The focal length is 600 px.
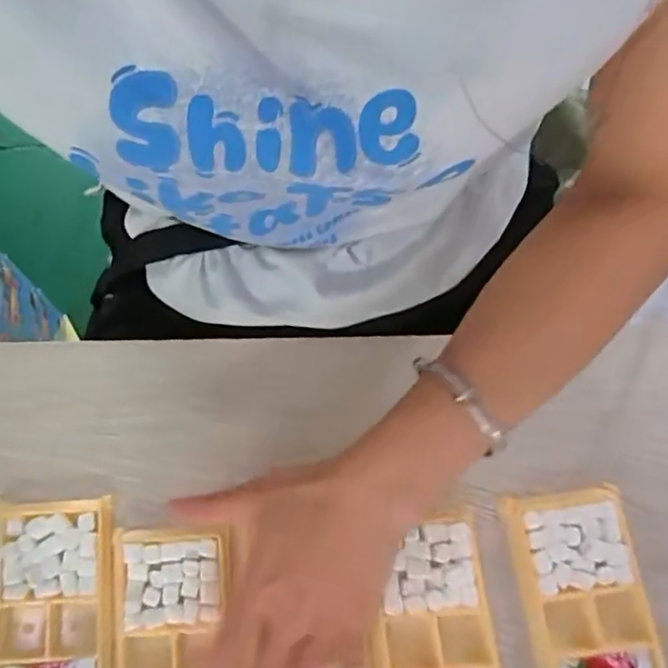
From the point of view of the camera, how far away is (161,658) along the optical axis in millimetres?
356

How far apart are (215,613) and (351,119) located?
302mm

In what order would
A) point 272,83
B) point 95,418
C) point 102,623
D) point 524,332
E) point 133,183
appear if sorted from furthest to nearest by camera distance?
point 95,418, point 102,623, point 524,332, point 133,183, point 272,83

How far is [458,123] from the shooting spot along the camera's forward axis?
233 mm

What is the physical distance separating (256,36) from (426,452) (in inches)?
8.62

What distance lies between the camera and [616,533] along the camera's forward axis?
412mm

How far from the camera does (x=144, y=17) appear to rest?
20.2cm

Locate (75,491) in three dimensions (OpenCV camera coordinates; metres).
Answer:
(-0.177, 0.108, 0.380)

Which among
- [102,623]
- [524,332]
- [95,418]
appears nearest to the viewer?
[524,332]

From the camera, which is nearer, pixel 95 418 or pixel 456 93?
pixel 456 93

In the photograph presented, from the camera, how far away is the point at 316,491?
13.06 inches

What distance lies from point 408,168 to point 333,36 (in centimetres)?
5.7

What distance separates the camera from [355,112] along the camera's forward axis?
0.237m

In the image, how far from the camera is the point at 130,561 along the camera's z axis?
0.367 metres

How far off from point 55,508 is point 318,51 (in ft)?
1.050

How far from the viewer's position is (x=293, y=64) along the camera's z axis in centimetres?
22.5

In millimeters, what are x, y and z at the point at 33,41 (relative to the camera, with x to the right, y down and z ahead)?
(-104, -100, 197)

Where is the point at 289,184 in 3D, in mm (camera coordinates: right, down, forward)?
(-20, -60, 247)

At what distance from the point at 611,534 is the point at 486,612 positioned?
9.6 centimetres

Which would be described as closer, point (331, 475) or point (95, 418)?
point (331, 475)

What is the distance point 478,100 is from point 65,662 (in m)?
0.381

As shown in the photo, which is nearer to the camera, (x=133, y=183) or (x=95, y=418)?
(x=133, y=183)

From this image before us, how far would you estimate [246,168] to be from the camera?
0.777ft
